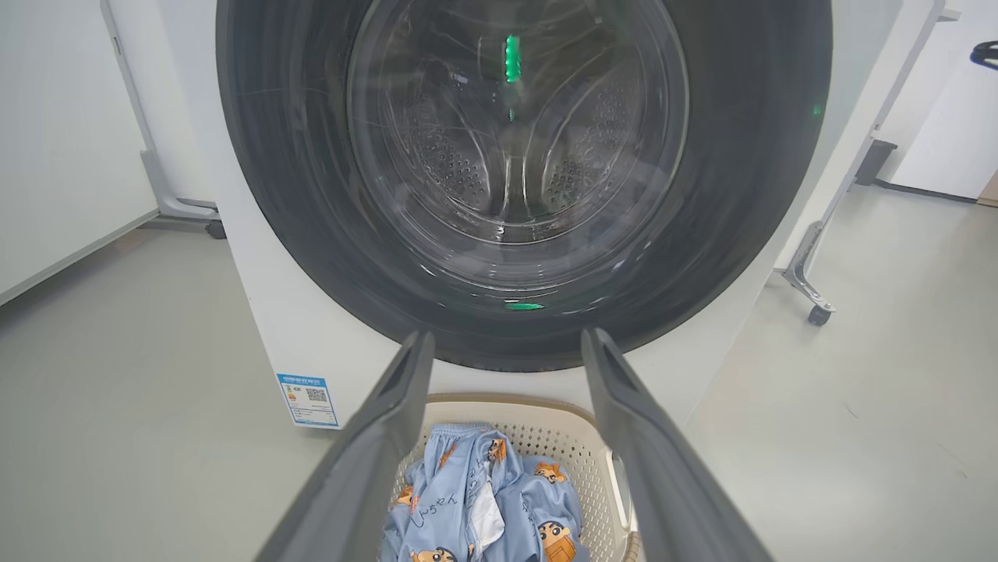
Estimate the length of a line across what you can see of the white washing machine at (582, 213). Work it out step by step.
True span ≈ 56.3 cm
Opposite edges: (221, 213), (798, 213)
Span in the image = 798 - 221 = 577 px
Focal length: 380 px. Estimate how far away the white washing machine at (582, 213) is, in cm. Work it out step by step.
Depth = focal length × true span / span in the image = 380 × 56.3 / 577 = 37.1 cm
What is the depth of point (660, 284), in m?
0.38
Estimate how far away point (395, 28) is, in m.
0.30
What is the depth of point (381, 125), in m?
0.34
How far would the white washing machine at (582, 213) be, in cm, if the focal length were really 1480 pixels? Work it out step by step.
Depth = focal length × true span / span in the image = 1480 × 56.3 / 577 = 144.4 cm
